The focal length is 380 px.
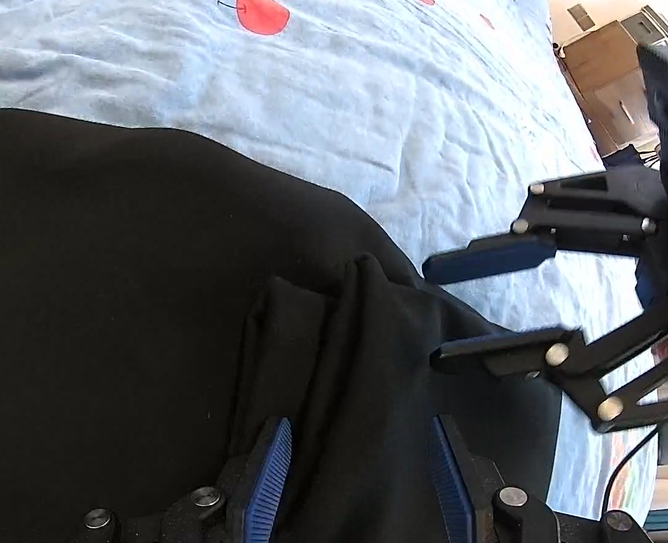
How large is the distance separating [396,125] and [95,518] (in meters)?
0.29

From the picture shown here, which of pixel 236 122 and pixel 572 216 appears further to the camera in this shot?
pixel 236 122

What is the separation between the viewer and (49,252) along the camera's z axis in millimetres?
124

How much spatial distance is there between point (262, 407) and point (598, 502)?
1.549ft

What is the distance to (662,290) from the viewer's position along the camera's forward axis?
0.11 meters

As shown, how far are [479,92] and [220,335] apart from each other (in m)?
0.41

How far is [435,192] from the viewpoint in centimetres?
27.5

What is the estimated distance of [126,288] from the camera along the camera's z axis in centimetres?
13.9

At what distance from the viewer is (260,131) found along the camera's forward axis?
21.2 cm

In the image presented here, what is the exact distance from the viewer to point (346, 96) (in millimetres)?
260

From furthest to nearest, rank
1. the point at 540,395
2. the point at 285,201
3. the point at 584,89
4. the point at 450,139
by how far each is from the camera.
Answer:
1. the point at 584,89
2. the point at 450,139
3. the point at 540,395
4. the point at 285,201

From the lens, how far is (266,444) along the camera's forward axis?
101mm

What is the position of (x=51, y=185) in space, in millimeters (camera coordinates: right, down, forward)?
(-125, -43, 129)

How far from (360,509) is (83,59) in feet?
0.94

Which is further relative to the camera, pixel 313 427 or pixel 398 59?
pixel 398 59

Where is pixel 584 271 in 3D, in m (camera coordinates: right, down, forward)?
(0.332, -0.011, 0.424)

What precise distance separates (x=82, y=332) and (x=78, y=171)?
0.233 feet

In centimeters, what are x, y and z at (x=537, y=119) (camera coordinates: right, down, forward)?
(31.8, -25.7, 50.8)

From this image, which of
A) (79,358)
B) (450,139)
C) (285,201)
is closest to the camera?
(79,358)

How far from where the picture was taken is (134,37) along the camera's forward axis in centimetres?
18.0

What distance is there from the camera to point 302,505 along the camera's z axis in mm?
139

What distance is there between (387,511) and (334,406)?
0.06 metres
